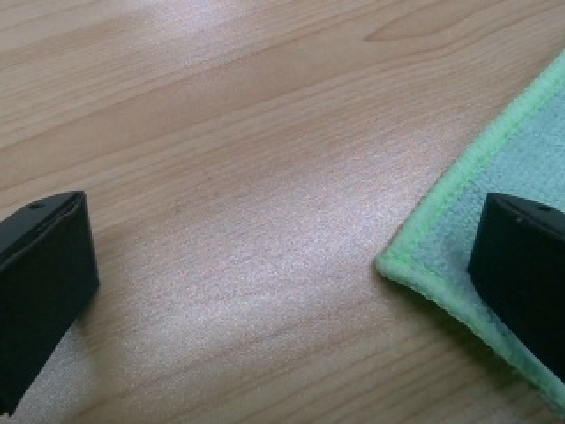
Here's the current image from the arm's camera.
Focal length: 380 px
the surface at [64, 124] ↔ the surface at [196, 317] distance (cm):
6.9
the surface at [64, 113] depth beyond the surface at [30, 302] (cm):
4.8
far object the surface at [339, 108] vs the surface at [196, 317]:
surface at [339, 108]
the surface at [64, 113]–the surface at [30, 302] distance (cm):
6.9
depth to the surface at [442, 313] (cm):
9.2
